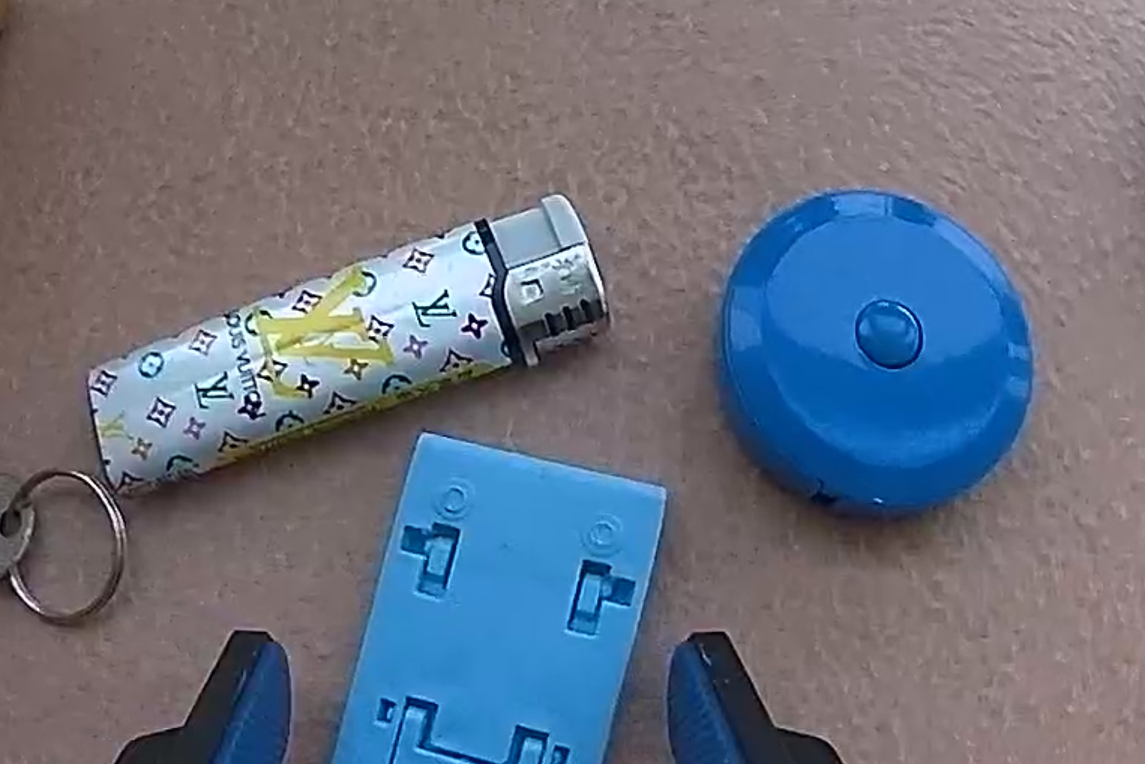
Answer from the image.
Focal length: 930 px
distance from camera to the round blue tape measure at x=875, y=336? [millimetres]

125

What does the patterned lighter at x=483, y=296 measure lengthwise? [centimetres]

8.1

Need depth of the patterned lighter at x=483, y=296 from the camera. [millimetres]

136

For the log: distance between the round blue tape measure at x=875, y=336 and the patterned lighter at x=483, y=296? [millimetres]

58

